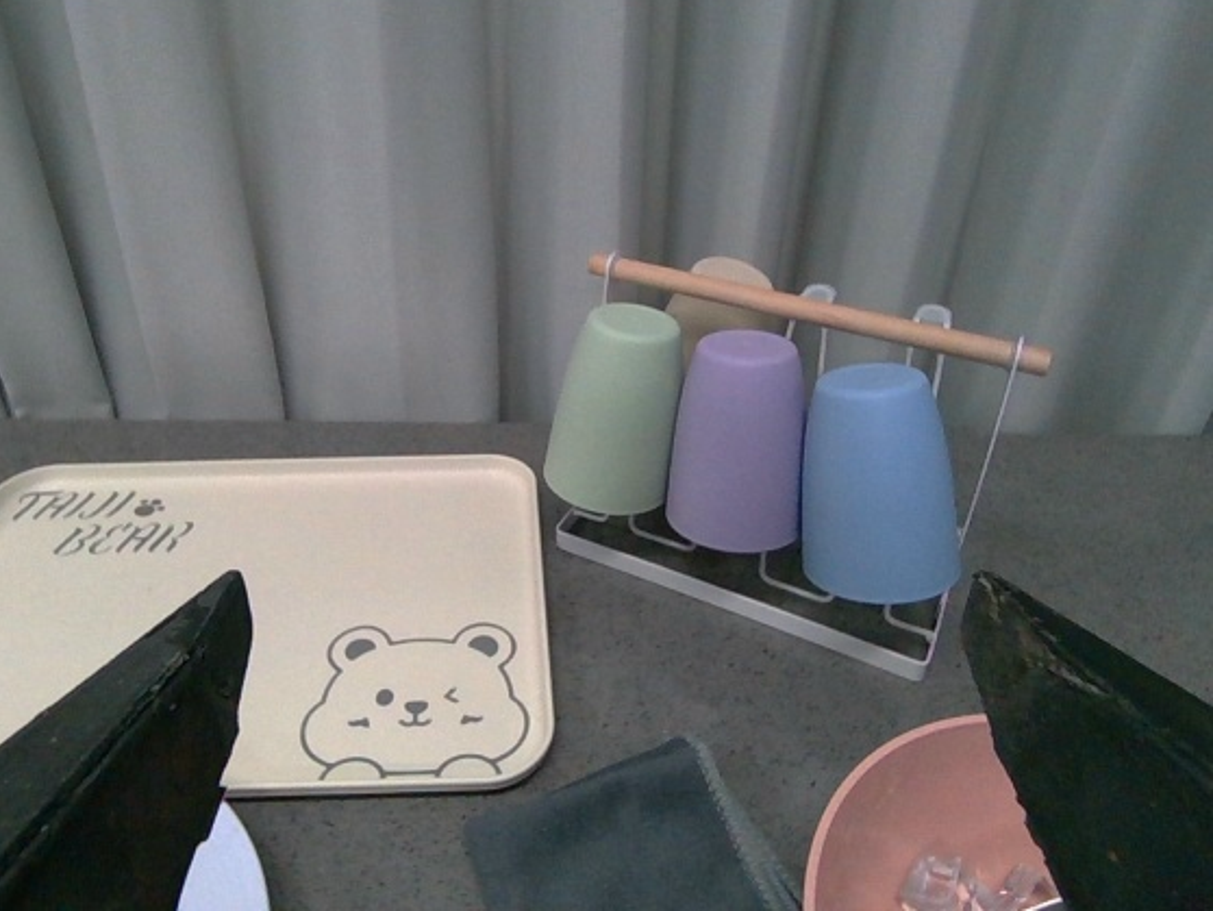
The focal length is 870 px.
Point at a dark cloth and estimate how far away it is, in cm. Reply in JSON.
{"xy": [627, 833], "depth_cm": 37.4}
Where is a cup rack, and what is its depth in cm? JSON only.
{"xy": [753, 601], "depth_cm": 50.2}
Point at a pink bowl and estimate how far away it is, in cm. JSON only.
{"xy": [920, 825], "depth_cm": 32.7}
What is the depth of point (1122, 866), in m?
0.078
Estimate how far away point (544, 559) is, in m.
0.555
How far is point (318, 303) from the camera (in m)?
0.659
